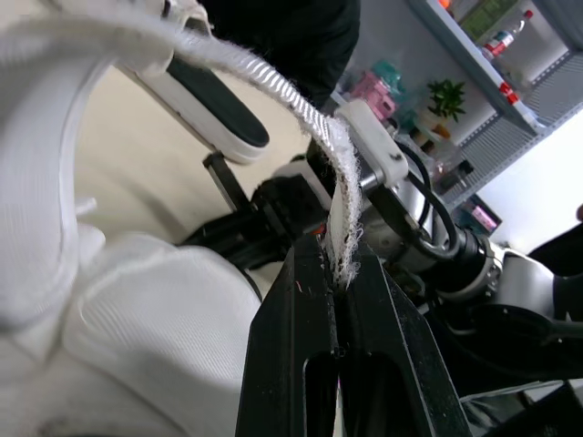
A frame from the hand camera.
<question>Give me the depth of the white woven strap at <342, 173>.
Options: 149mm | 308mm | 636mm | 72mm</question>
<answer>72mm</answer>
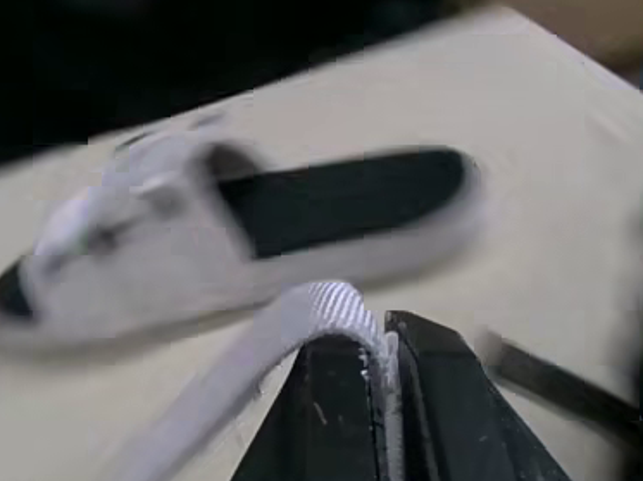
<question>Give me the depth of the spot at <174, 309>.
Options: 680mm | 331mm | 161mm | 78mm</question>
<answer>331mm</answer>
